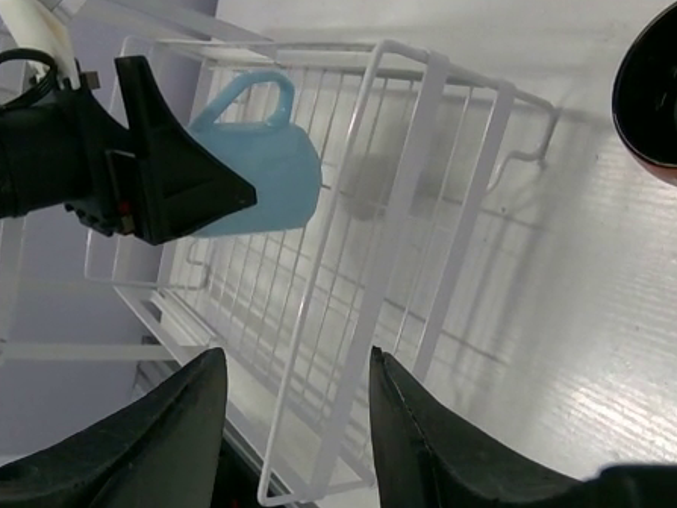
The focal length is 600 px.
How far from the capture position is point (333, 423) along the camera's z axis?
0.335 meters

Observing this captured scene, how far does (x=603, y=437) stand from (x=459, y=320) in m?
0.117

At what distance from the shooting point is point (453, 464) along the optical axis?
0.247ft

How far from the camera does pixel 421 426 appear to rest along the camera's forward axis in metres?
0.092

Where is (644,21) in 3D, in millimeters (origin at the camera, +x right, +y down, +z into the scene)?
(162, -123, 327)

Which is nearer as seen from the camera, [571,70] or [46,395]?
[571,70]

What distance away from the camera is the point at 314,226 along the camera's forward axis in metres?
0.542

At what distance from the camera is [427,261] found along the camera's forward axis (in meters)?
0.432

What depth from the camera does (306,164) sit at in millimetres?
423

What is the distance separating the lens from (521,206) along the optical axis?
1.228 ft

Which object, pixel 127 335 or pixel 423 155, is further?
pixel 127 335

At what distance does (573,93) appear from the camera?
1.166 ft

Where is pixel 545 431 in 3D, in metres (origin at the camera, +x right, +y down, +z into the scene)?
(0.121, 0.103, 0.344)

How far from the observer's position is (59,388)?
0.783 m

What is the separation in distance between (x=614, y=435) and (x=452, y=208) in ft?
0.587

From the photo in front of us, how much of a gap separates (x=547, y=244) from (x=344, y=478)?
0.813 ft

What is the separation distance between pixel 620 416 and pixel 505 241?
124 mm

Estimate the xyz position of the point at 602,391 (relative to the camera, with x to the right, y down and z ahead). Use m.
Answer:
(0.143, 0.075, 0.322)

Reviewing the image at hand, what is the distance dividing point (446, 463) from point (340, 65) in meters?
0.454

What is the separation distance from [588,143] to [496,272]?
9.4cm

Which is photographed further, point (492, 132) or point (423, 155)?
point (492, 132)

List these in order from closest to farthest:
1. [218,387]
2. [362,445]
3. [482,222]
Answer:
[218,387], [482,222], [362,445]

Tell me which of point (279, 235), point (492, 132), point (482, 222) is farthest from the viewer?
point (279, 235)
